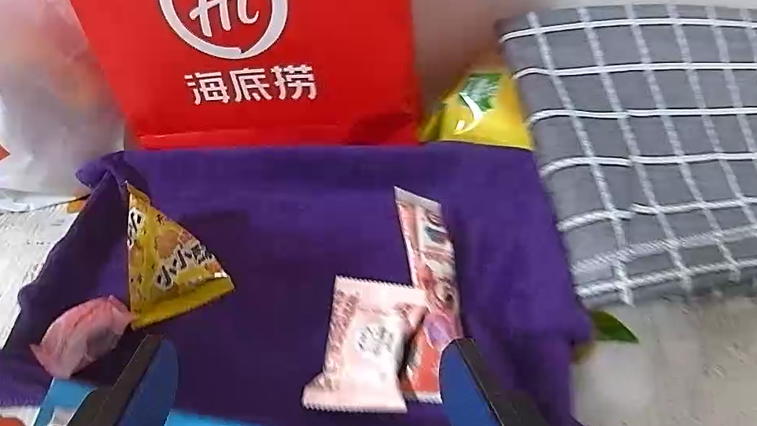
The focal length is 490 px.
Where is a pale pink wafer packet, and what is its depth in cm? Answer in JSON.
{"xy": [367, 346], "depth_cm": 24.6}
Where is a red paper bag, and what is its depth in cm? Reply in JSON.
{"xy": [252, 0], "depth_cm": 26.9}
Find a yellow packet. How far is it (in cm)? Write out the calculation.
Location: (174, 268)
Opposite edges: (128, 257), (217, 257)
Span in the image = 217 - 128 = 89 px
True span ≈ 5.8 cm
Distance = focal length × true span / span in the image = 490 × 5.8 / 89 = 31.9 cm
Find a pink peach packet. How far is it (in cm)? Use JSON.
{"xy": [79, 335], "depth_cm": 26.9}
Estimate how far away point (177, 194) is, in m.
0.377
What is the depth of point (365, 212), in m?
0.332
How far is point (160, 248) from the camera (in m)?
0.294
